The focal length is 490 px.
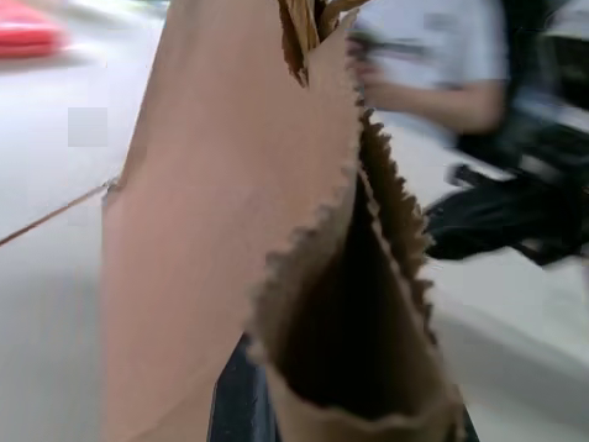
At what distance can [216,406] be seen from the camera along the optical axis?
0.212 ft

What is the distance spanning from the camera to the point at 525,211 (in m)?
0.238

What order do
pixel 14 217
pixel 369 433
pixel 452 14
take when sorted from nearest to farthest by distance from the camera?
1. pixel 369 433
2. pixel 14 217
3. pixel 452 14

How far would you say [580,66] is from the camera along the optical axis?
0.737 feet

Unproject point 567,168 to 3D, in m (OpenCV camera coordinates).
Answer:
(0.125, -0.024, 0.231)

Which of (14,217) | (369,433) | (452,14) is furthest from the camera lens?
(452,14)

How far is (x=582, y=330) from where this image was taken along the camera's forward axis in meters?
0.390

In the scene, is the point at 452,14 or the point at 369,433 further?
the point at 452,14

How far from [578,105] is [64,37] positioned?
1.777 feet

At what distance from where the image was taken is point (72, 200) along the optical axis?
1.021ft

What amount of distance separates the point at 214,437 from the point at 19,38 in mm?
515

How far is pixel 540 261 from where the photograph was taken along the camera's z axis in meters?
0.251

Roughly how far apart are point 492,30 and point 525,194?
89.7 centimetres

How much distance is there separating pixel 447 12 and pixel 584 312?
0.763 meters

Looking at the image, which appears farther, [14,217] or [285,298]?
[14,217]

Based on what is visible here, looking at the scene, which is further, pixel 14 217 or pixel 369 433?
pixel 14 217

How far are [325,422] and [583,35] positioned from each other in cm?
23.0

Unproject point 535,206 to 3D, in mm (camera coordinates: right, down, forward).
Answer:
(115, -7, 239)

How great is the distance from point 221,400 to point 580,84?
231 mm

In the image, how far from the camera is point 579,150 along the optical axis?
9.12 inches

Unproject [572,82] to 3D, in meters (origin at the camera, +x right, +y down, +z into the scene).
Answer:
(0.127, -0.063, 0.232)

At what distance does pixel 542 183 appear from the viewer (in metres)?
0.240

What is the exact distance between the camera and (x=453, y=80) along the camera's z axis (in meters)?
1.052
